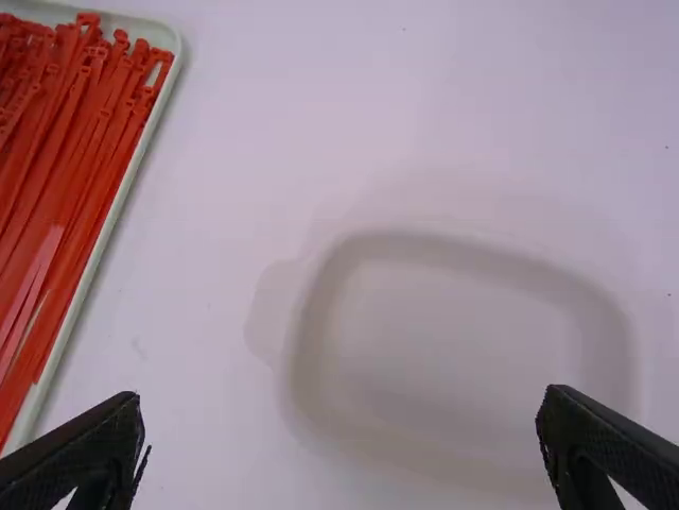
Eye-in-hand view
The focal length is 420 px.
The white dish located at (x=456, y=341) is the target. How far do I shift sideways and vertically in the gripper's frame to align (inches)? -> right 2.9 inches, then down 3.6 inches
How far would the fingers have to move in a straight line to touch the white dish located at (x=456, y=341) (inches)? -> 7.4 inches
